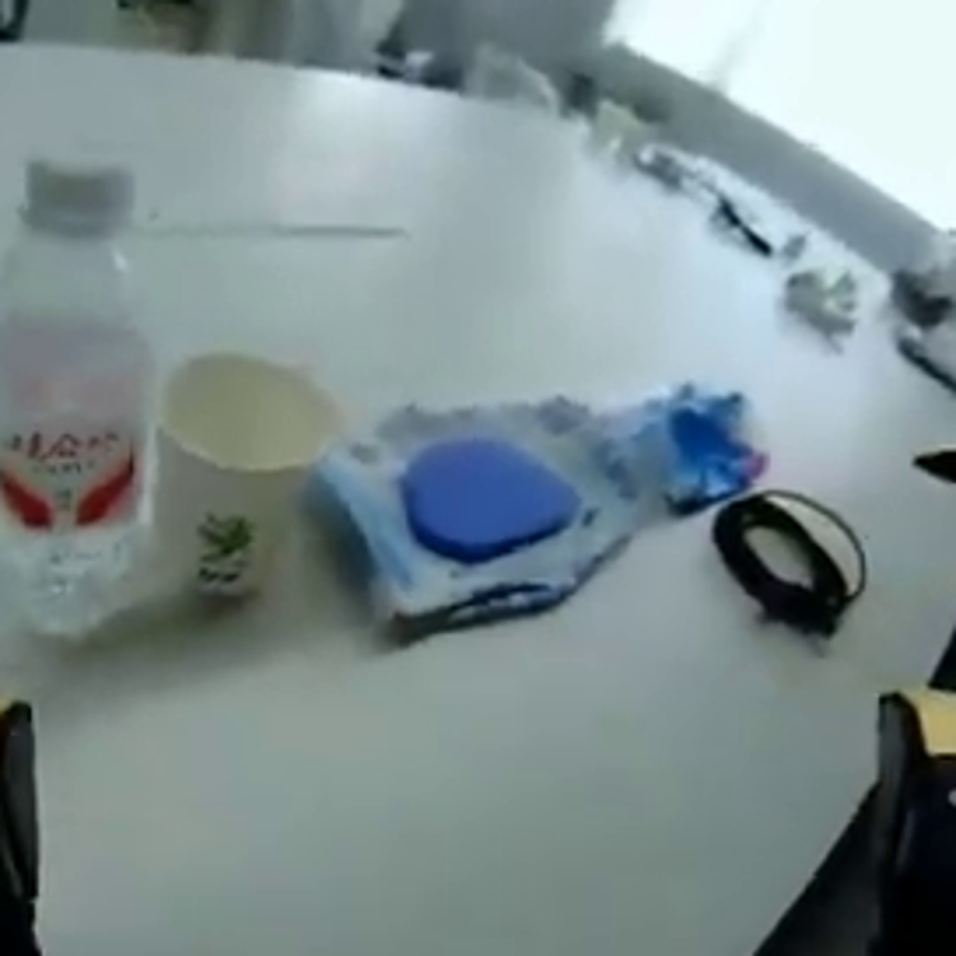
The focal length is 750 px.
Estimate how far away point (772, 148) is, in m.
2.318
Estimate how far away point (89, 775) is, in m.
0.205
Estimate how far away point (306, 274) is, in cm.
54.0
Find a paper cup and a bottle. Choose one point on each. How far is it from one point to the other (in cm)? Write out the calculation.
Paper cup: at (246, 425), depth ≈ 29.3 cm
Bottle: at (61, 344), depth ≈ 17.9 cm
Offset across the image ≈ 3.5 cm
Depth offset = 29.3 - 17.9 = 11.4 cm
Straight-line distance = sqrt(offset across the image^2 + depth offset^2) = sqrt(3.5^2 + 11.4^2) = 11.9 cm
